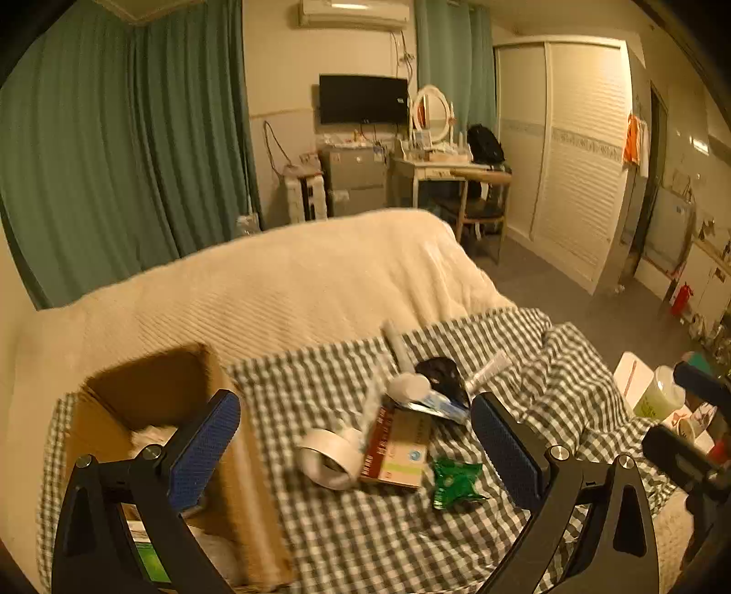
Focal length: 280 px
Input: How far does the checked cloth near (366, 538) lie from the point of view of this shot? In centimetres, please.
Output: 24.1cm
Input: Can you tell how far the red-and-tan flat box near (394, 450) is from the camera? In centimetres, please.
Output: 30.8cm
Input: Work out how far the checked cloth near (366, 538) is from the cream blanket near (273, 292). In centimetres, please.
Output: 42.9cm
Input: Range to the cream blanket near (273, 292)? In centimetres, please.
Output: 50.9cm
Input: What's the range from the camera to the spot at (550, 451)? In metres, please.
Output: 0.062m
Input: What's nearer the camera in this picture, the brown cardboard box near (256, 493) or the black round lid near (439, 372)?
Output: the brown cardboard box
